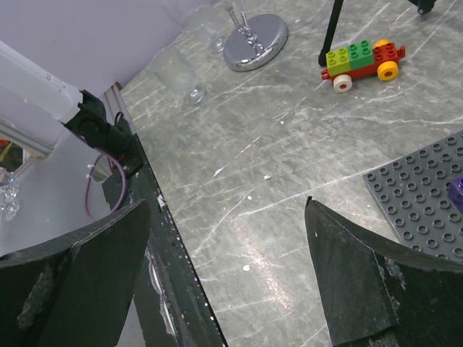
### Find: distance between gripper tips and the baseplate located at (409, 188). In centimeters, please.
approximately 26.8 cm

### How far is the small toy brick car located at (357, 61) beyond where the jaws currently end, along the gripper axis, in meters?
approximately 0.310 m

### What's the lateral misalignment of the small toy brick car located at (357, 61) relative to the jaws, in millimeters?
180 mm to the right

